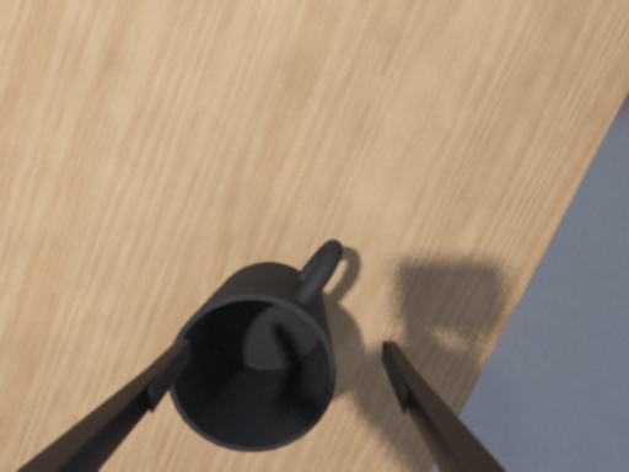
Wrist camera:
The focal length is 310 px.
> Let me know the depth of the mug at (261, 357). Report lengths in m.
approx. 0.233m
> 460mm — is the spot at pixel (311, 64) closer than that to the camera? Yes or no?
yes
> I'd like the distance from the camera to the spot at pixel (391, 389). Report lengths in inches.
approx. 9.6in
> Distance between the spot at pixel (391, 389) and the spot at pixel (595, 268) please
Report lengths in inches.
approx. 46.6in
